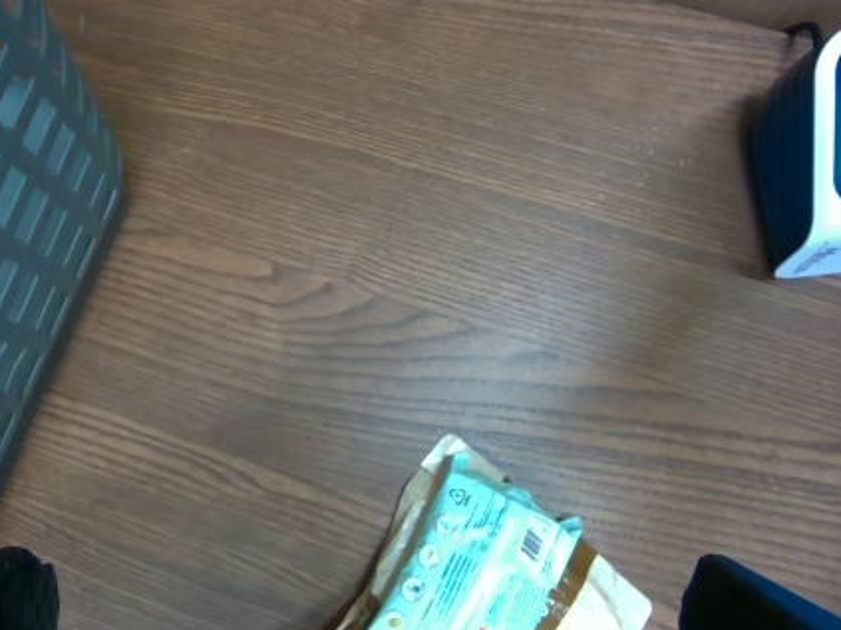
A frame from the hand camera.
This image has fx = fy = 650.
### How far must you still advance to be level with the snack packet in metres? A rough figure will do. Leave out the unit.
0.17

### image from the wrist: is it up or down to get on the snack packet
down

### How far must I translate sideways so my jaws align with the snack packet in metres? A rough figure will do.
0.07 to the right

